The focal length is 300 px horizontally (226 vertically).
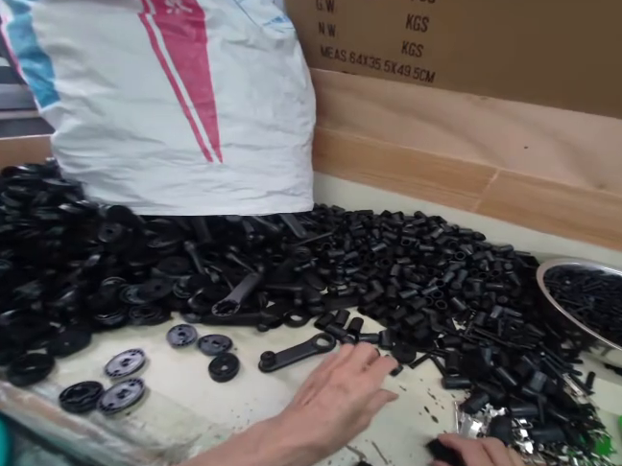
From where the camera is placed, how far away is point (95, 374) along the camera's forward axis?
34.0cm

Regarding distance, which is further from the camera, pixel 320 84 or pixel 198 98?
pixel 320 84

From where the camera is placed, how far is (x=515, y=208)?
1.654 feet

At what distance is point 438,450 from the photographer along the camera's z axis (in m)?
0.25

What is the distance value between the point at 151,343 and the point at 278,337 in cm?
14.5

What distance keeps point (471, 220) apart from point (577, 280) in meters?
0.24

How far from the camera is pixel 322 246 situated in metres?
0.52

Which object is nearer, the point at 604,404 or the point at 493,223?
the point at 604,404

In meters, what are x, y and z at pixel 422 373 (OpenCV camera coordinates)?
(0.138, 0.231, 0.333)

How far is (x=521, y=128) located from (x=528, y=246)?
0.28 m

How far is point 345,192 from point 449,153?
0.25m

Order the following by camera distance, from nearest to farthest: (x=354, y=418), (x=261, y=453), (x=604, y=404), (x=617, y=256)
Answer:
(x=261, y=453) → (x=354, y=418) → (x=604, y=404) → (x=617, y=256)

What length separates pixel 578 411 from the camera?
26.2 centimetres

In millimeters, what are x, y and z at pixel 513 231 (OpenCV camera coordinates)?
(396, -7, 527)

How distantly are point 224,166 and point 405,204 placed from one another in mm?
365

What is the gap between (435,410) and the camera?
0.946 ft

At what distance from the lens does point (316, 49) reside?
0.55 metres

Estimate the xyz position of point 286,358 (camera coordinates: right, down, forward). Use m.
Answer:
(-0.027, 0.197, 0.348)

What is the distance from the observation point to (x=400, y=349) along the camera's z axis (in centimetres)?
35.7

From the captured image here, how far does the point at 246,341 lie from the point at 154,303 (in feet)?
0.42

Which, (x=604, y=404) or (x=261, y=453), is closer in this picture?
(x=261, y=453)

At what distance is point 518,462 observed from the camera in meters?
0.20

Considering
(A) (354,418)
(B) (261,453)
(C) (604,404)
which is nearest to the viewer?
(B) (261,453)
